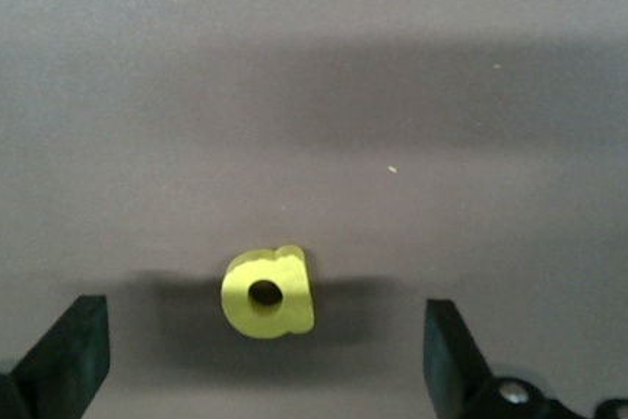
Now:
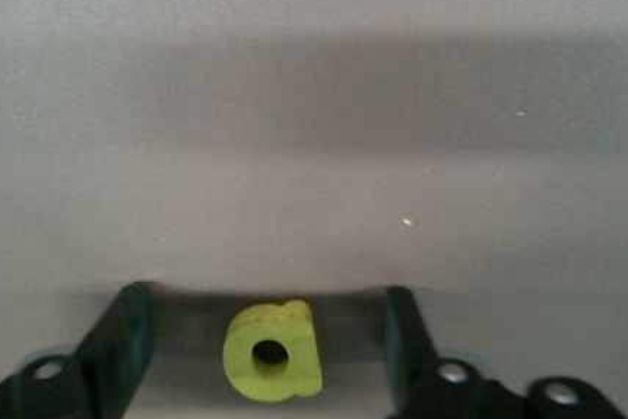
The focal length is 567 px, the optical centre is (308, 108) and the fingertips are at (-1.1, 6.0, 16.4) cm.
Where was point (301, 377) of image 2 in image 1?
[294, 315]
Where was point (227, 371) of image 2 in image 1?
[225, 309]
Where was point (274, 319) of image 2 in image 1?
[269, 260]
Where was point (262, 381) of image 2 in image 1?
[257, 319]
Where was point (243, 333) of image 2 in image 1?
[240, 273]
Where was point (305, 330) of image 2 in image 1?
[298, 270]
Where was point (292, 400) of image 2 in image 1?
[287, 338]
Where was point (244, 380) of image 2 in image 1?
[241, 318]
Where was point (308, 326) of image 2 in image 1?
[301, 266]
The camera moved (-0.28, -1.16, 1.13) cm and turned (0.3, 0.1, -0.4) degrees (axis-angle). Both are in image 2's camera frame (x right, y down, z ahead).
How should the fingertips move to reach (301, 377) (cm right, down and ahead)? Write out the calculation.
Same point in image 1: (294, 315)
Lens distortion: small
Corrected for the turn = (294, 315) rotated by (-0.3, -0.1, 0.4) degrees = (292, 318)
Disparity in y = 318 - 377 = -59 px
Pixels from centre = 318 - 108 = 210 px
Depth = (focal length * move down - pixels from centre * move ahead) / disparity = (567 * (-1.16) - 210 * 1.13) / (-59) = (-657.72 - 237.3) / (-59) = -895.02 / (-59) = 15.2 cm
Right of the camera = (x - centre x) * depth / focal length = (301 - 308) * 15.2 / 567 = -0.2 cm
Down from the camera = (y - centre y) * depth / focal length = (377 - 108) * 15.2 / 567 = 7.2 cm
Offset = (right, down, depth) - fingertips = (-0.2, 7.2, 15.2) - (-1.1, 6.0, 16.4) = (0.9, 1.2, -1.2) cm
Is that point where the fingertips would close? maybe
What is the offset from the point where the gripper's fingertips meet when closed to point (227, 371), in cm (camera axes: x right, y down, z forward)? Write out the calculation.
Same point in image 1: (225, 309)
Lens distortion: small
Corrected for the turn = (225, 309) rotated by (-0.3, -0.1, 0.4) degrees = (222, 312)
Disparity in y = 312 - 371 = -59 px
Pixels from centre = 312 - 108 = 204 px
Depth = (focal length * move down - pixels from centre * move ahead) / disparity = (567 * (-1.16) - 204 * 1.13) / (-59) = (-657.72 - 230.52) / (-59) = -888.24 / (-59) = 15.1 cm
Right of the camera = (x - centre x) * depth / focal length = (227 - 308) * 15.1 / 567 = -2.2 cm
Down from the camera = (y - centre y) * depth / focal length = (371 - 108) * 15.1 / 567 = 7.0 cm
Offset = (right, down, depth) - fingertips = (-2.2, 7.0, 15.1) - (-1.1, 6.0, 16.4) = (-1.1, 1.0, -1.3) cm
Is that point where the fingertips would close? yes
